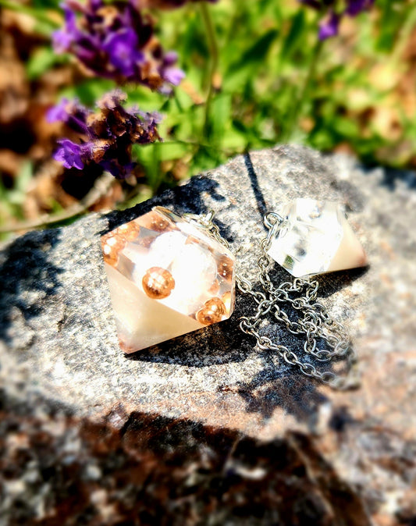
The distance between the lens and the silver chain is 15.1 centimetres.
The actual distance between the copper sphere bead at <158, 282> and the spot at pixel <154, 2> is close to 6.6 centimetres.
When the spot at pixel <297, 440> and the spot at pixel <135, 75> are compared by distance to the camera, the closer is the spot at pixel <297, 440>.
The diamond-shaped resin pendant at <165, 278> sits 13.9 centimetres from the camera.
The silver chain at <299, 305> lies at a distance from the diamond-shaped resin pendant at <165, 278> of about 3.2 centimetres.
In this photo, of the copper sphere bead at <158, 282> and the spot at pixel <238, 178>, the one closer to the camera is the copper sphere bead at <158, 282>.
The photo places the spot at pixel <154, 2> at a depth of 15.5 centimetres.
